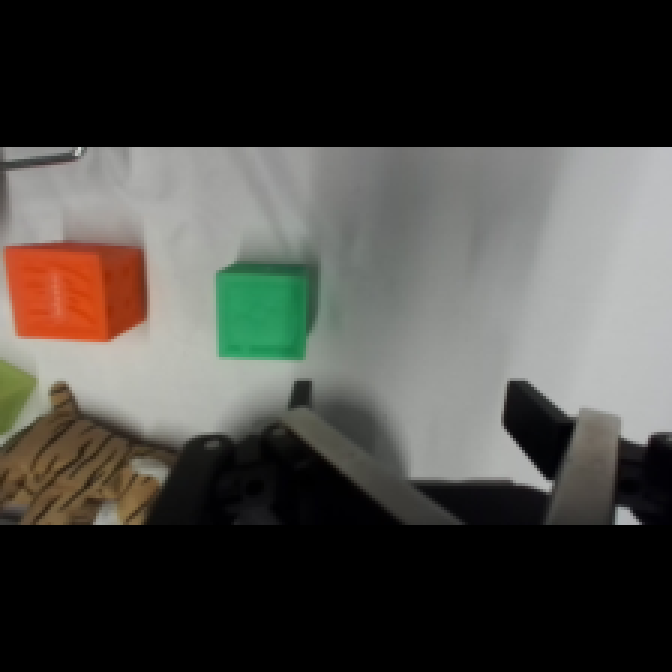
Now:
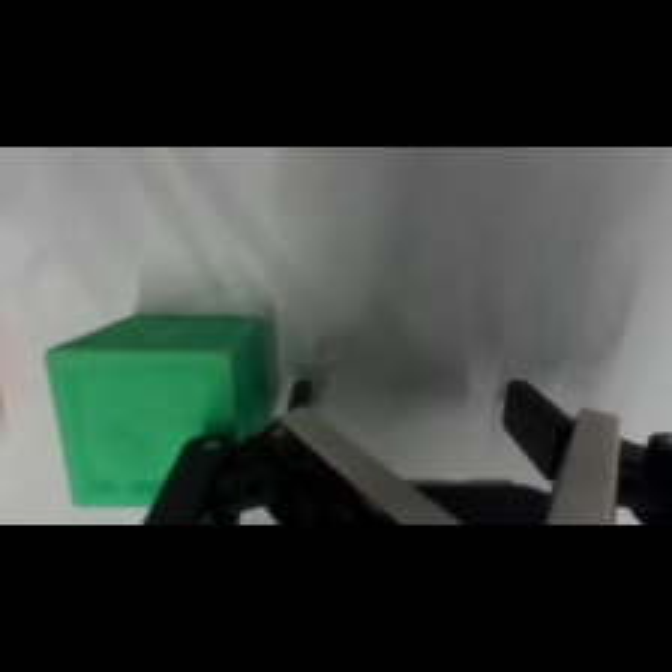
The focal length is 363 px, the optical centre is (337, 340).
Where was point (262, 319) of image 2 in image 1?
[310, 268]
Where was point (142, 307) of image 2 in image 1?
[239, 258]
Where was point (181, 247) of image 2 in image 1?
[266, 223]
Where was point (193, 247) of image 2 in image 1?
[273, 223]
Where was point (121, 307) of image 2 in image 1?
[227, 257]
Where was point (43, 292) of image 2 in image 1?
[181, 246]
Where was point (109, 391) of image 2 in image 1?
[245, 295]
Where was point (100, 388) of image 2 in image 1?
[240, 293]
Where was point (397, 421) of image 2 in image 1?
[386, 334]
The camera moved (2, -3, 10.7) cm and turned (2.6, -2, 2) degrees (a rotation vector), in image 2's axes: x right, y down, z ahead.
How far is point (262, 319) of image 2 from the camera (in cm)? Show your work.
Same point in image 1: (310, 268)
Lens distortion: small
With the camera's turn undone = (310, 268) rotated by (-2.6, 2, -2) degrees = (321, 286)
Parallax in x = 321 - 262 = 59 px
Pixels from centre = 321 - 337 = -16 px
Depth = (focal length * move right - pixels from centre * move ahead) / parallax = (363 * 2 - (-16) * 10.7) / 59 = (726 - (-171.2)) / 59 = 897.2 / 59 = 15.2 cm
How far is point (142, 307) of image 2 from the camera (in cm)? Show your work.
Same point in image 1: (239, 258)
Lens distortion: small
With the camera's turn undone = (239, 258) rotated by (-2.6, 2, -2) degrees = (251, 279)
Parallax in x = 251 - 142 = 109 px
Pixels from centre = 251 - 337 = -86 px
Depth = (focal length * move right - pixels from centre * move ahead) / parallax = (363 * 2 - (-86) * 10.7) / 109 = (726 - (-920.2)) / 109 = 1646.2 / 109 = 15.1 cm
